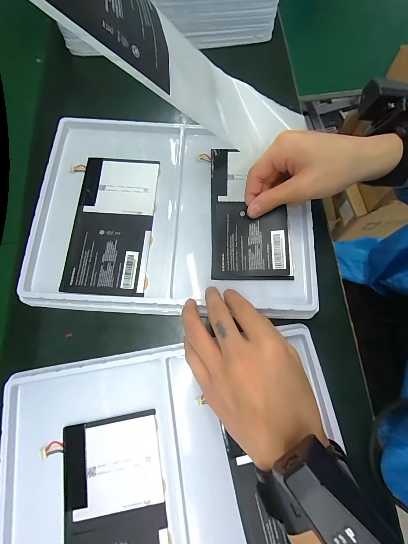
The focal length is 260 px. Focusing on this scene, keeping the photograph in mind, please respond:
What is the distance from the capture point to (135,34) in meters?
0.15

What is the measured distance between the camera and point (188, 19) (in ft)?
1.26

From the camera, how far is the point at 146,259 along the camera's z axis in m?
0.29

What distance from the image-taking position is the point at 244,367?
0.19 metres

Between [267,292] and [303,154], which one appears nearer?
[303,154]

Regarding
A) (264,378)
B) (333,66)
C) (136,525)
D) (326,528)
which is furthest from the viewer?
(333,66)

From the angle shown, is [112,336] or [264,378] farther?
[112,336]

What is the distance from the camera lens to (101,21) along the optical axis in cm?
13.1

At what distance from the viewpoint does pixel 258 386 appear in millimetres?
184

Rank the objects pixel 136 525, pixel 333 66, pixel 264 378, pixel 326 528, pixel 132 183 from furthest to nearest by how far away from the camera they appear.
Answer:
pixel 333 66 → pixel 132 183 → pixel 136 525 → pixel 264 378 → pixel 326 528

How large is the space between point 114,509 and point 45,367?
0.496ft

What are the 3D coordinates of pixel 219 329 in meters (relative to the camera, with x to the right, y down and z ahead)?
(0.013, 0.048, 0.213)

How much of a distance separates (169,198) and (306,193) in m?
0.16

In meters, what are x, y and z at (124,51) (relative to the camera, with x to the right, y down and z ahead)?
(-0.044, -0.123, 0.143)

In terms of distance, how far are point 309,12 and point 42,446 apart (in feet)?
4.01

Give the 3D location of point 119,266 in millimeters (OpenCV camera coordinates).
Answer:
(-95, -6, 289)

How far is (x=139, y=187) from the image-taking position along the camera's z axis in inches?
12.43

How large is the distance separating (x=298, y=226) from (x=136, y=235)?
0.628 ft

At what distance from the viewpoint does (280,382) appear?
0.18 m

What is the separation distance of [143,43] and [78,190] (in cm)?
19.8

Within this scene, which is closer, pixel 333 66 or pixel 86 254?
pixel 86 254

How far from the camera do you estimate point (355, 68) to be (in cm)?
107.9

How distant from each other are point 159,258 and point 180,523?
25.6cm
